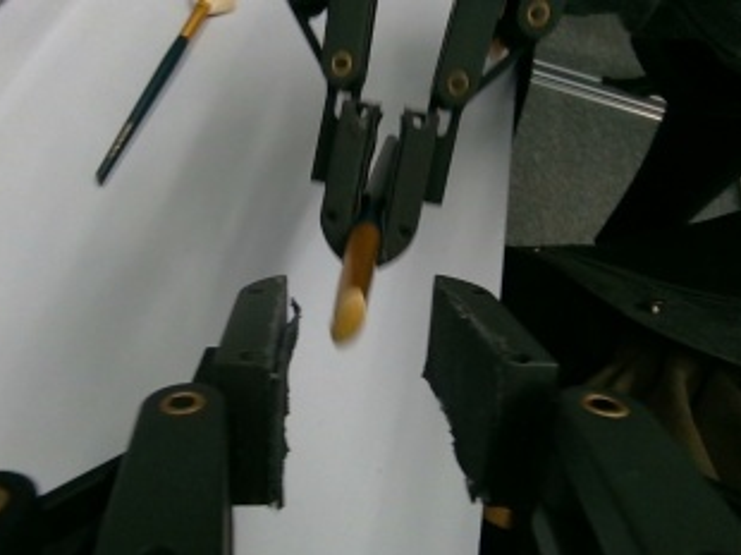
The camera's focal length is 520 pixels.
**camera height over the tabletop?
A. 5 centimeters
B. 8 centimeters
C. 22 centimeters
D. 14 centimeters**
C

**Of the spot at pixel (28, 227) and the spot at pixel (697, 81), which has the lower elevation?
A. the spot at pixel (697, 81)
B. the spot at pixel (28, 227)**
B

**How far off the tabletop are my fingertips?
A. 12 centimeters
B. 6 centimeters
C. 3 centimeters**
A

